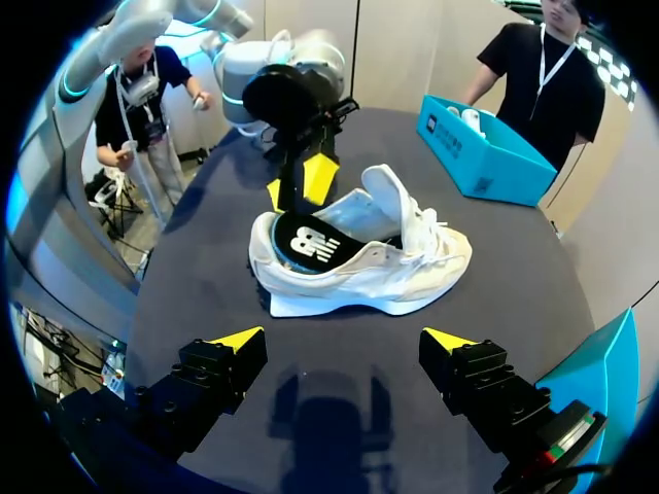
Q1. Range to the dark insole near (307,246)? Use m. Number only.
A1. 0.204

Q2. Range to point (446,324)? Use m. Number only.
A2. 0.257

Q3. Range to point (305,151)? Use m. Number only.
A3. 0.196

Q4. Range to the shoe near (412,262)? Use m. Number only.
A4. 0.210

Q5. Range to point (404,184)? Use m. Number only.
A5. 0.424

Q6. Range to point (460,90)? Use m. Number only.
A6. 1.236

